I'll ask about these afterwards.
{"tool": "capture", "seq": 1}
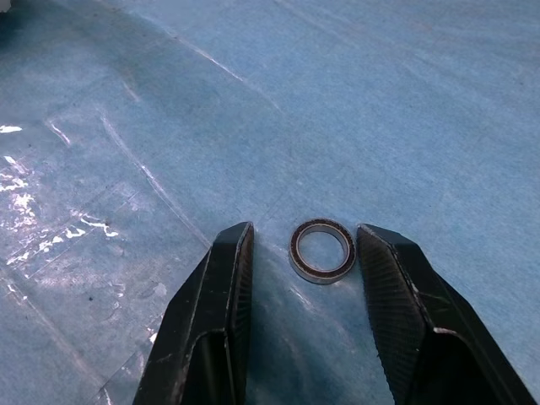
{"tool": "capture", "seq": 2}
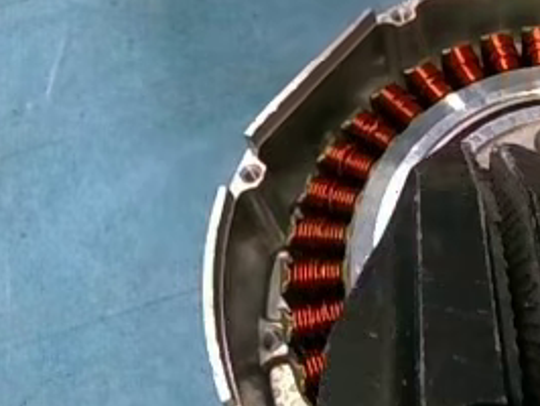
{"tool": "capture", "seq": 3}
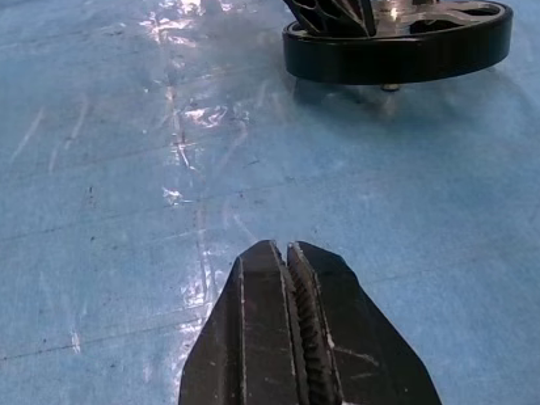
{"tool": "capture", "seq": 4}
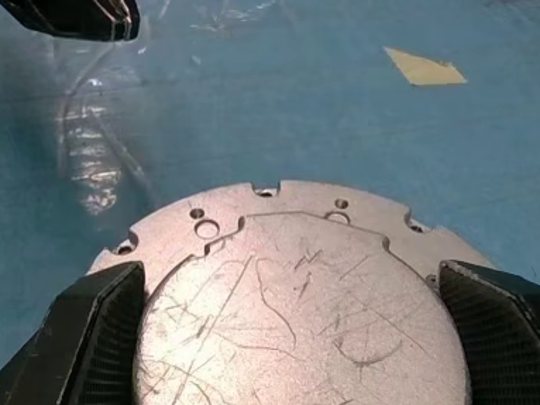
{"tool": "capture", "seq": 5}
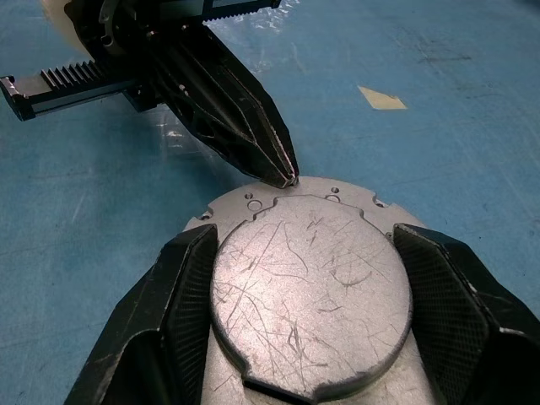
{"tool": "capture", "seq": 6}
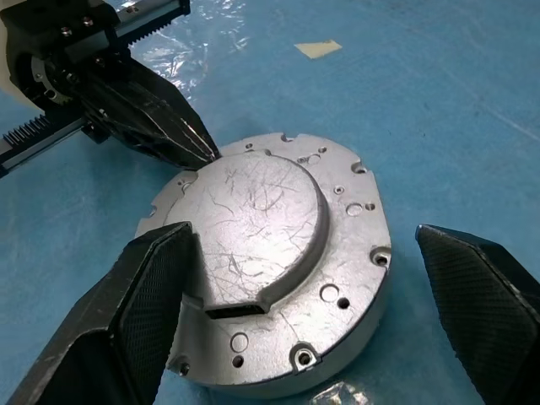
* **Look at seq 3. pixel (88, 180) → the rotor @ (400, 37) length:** 11.7cm
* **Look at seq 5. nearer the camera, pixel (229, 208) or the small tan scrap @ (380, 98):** pixel (229, 208)
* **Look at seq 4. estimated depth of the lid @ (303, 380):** 8.2cm
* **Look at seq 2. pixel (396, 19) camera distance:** 12.3cm
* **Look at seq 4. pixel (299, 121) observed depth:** 21.2cm
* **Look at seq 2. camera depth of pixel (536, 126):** 11.1cm
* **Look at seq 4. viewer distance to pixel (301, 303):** 9.2cm
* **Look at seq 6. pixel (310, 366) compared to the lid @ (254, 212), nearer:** pixel (310, 366)
